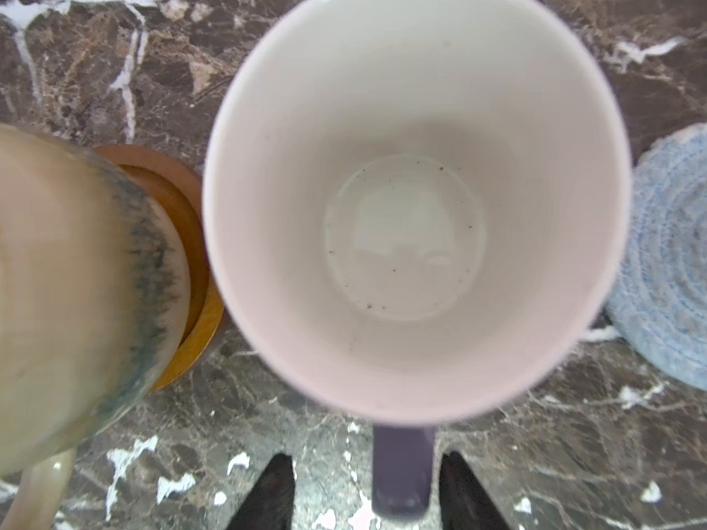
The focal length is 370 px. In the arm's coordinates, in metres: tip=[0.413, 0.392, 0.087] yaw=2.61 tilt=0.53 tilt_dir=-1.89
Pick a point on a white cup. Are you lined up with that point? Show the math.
White cup: at (460, 245)
Going straight down, the gripper lands at: (358, 473)
Error right in the image ~ 0.035 m
Error up in the image ~ 0.060 m
Image right, in the arm's axes = (cos(yaw), sin(yaw)) = (cos(2.61), sin(2.61)) = (-0.862, 0.507)
Image up, in the arm's axes = (-sin(yaw), cos(yaw)) = (-0.507, -0.862)
Move = error right * image right + error up * image up = 0.035 * (-0.862, 0.507) + 0.060 * (-0.507, -0.862) = (-0.061, -0.034) m
Goal = tip + move = (0.413, 0.392) + (-0.061, -0.034) = (0.352, 0.358) m
Distance to move = sqrt((-0.061)**2 + (-0.034)**2) = 0.070 m
Lined up (within 0.02 m)? 0.070 >= 0.02, so no
